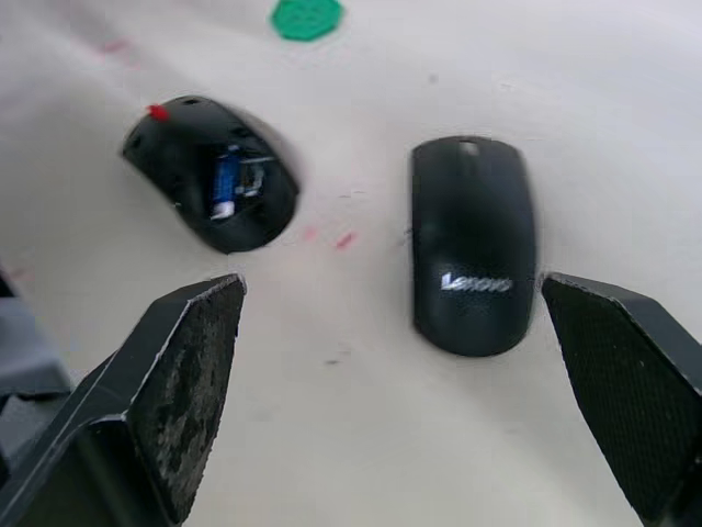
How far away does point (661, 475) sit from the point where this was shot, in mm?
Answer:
63 millimetres
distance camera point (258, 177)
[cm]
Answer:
21.0 centimetres
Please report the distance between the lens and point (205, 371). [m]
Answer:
0.075 metres
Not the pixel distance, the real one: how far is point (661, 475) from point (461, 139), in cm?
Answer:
18.4 centimetres
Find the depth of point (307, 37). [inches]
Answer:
11.2 inches
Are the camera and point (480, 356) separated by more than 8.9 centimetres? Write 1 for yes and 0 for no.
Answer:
1
